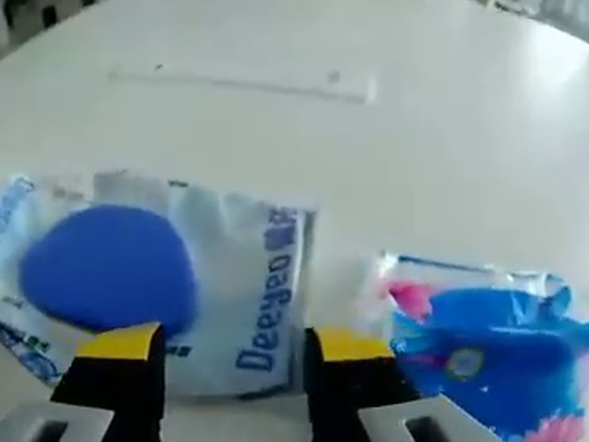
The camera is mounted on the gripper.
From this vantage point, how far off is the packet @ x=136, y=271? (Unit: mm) 152 mm
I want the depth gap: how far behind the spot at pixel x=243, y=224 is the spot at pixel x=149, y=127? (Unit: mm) 84 mm
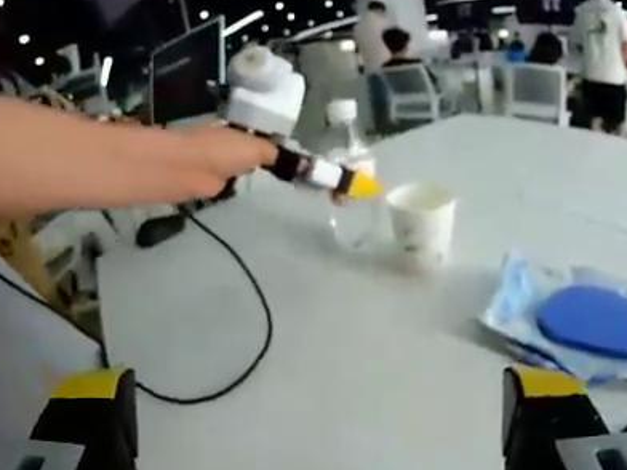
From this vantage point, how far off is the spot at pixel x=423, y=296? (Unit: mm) 315 mm
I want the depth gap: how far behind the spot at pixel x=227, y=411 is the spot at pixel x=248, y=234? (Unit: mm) 277 mm
